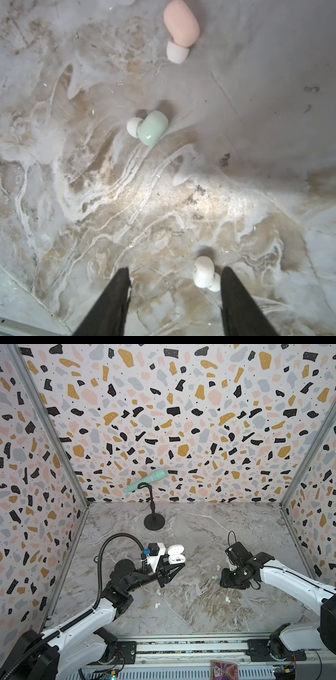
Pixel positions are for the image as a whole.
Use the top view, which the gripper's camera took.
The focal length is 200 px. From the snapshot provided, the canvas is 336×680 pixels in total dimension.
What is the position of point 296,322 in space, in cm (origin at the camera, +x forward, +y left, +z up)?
(15.1, -9.7, -10.8)

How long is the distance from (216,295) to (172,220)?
2.74 inches

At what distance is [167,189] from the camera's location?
147 millimetres

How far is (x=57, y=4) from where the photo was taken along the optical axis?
0.128 meters

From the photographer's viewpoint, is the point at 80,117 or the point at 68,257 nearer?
the point at 80,117

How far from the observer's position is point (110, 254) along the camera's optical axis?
0.181 meters

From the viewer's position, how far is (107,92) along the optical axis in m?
0.137

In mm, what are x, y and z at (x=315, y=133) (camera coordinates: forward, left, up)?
(111, -83, 18)

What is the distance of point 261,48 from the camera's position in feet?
0.347

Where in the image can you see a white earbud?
(204, 271)

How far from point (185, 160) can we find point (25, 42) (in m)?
0.135

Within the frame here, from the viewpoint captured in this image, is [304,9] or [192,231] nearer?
[304,9]

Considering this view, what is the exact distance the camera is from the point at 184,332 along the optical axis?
0.608 ft

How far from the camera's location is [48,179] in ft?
0.570

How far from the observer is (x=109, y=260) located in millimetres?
183

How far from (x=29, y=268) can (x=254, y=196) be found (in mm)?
231

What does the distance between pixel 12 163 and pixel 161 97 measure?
5.68 inches

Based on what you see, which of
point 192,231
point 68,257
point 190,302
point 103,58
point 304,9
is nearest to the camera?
point 304,9
